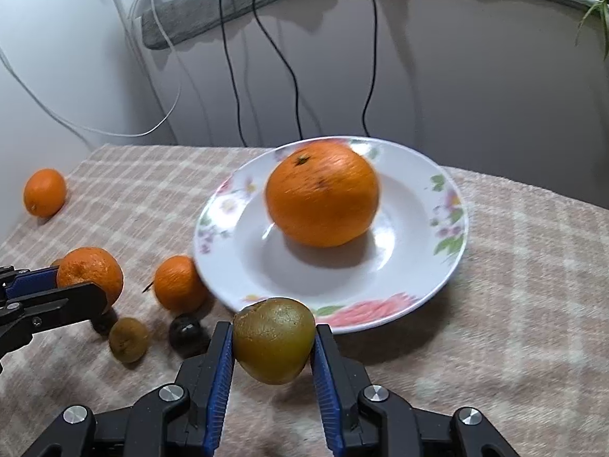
Input: Which way must the dark fruit at 187,337 move to reach the large orange at 323,192, left or right?
Output: right
Input: In the picture, would the dark fruit at 187,337 be moved right or left to get to the floral white plate at 366,283?
Output: right
Input: Would a 200 millimetres gap between the fingers be too small for the large orange at 323,192?
Output: no
Input: To land on the large orange at 323,192, should the floral white plate at 366,283 move up or down on screen?
Output: up
Input: To place the large orange at 323,192 at the dark fruit at 187,337, would a person move it down or up in the picture?
Output: down
